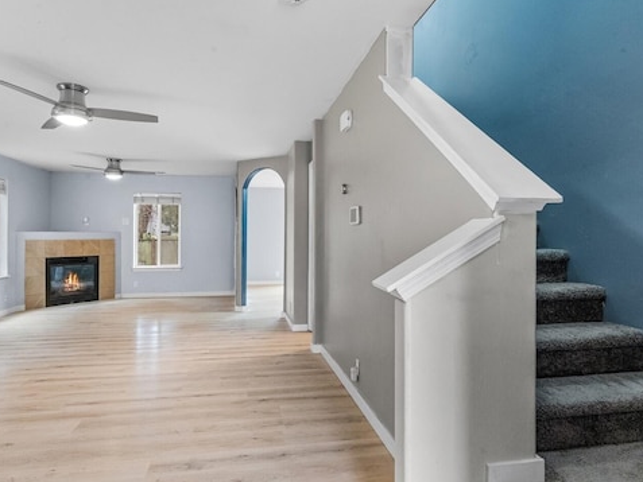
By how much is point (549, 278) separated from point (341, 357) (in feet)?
5.73

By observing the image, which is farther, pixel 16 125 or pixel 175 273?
pixel 175 273

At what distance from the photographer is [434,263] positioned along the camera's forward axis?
129 centimetres

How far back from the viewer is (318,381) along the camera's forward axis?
133 inches

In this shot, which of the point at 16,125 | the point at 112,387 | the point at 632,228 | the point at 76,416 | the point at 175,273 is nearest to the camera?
the point at 632,228

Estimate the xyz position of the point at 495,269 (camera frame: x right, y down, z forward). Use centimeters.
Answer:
(60, 10, 136)

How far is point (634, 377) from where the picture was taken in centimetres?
178

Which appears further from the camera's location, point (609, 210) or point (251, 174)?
point (251, 174)

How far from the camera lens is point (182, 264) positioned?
839 centimetres

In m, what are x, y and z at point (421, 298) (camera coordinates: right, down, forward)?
(0.33, 0.19, 1.31)

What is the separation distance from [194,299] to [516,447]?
7.27m

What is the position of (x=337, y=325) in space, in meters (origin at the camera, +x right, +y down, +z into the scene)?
(0.15, 0.75, 3.54)

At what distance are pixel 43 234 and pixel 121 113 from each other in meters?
5.00

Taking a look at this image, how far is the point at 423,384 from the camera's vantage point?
4.32ft

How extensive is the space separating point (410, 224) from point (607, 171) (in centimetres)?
114

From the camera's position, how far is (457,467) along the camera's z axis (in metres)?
1.34

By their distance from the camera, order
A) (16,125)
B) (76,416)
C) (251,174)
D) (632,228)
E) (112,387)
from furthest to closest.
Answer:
(251,174)
(16,125)
(112,387)
(76,416)
(632,228)

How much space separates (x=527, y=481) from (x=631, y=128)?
1794 mm

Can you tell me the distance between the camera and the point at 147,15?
7.58ft

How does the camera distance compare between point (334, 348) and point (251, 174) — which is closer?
point (334, 348)

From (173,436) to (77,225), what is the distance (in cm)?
702

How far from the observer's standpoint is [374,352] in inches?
102

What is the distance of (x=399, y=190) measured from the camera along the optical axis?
7.33 feet
